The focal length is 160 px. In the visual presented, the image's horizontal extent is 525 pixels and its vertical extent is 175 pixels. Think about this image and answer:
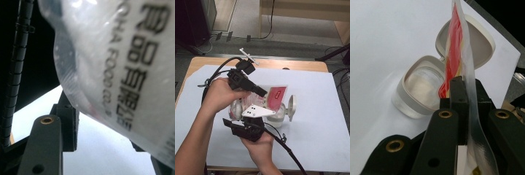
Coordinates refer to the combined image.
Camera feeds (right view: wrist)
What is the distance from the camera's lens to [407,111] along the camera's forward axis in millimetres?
286

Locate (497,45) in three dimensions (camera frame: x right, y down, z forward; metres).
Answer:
(0.176, -0.123, 0.451)

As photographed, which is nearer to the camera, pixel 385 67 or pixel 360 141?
pixel 360 141

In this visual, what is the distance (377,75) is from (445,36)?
15.3 centimetres

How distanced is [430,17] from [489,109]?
1.157ft

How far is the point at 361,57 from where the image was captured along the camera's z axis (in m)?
0.299

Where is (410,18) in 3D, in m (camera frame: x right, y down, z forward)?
(-0.060, -0.157, 0.363)

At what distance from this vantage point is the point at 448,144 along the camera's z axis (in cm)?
5.8

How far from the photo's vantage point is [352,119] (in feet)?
0.869

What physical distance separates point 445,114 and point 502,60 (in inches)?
16.45

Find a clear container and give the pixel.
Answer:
[421, 90]

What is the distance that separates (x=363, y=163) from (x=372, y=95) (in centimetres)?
11.1

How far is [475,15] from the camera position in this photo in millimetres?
448

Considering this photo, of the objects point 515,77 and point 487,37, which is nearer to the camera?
point 487,37

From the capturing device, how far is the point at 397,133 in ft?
0.935

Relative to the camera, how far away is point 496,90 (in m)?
0.405

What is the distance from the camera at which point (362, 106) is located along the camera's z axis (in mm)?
276

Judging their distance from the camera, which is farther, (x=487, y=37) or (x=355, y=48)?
(x=355, y=48)
